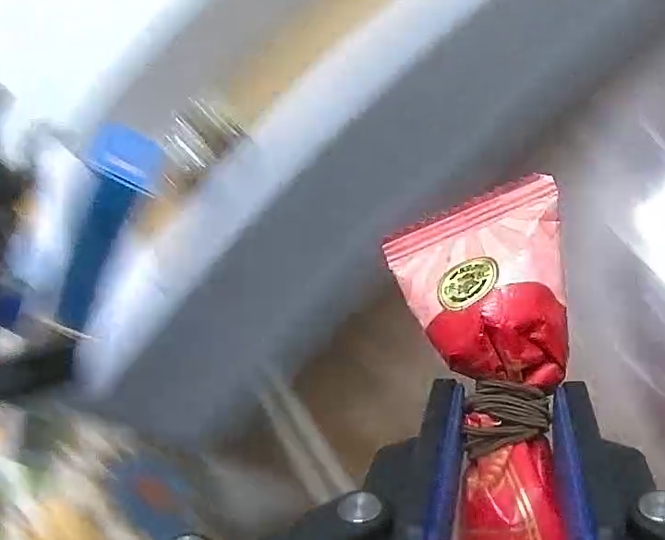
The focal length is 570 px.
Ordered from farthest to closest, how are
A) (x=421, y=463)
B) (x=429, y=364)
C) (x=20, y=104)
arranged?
1. (x=20, y=104)
2. (x=429, y=364)
3. (x=421, y=463)

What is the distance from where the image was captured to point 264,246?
11.00 inches

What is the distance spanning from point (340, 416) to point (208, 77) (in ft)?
1.32

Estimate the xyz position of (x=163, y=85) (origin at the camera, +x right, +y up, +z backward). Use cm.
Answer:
(-18.1, 18.1, -54.6)

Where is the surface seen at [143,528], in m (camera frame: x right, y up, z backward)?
(-0.145, -0.178, -0.363)

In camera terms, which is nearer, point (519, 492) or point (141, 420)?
point (519, 492)

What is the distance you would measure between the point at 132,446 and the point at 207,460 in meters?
0.10

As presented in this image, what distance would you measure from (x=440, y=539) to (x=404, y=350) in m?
0.21

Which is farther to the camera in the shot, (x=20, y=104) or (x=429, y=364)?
(x=20, y=104)

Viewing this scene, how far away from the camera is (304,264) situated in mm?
294

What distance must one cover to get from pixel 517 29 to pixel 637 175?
0.09 m

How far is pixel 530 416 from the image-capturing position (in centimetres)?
10.3

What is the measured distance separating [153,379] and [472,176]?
0.21 metres

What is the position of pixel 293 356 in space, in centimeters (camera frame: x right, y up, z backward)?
(-2.4, -5.0, -33.1)

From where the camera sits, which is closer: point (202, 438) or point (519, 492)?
point (519, 492)

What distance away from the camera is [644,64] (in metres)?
0.25

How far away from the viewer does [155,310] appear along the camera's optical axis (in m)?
0.28

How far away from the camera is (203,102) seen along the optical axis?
574 mm

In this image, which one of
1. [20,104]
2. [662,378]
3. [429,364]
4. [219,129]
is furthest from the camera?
[20,104]

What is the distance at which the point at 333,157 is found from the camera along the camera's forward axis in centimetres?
26.1

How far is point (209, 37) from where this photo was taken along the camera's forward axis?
0.54 meters

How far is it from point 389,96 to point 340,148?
3.3 centimetres

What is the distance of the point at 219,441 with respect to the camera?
0.35 m
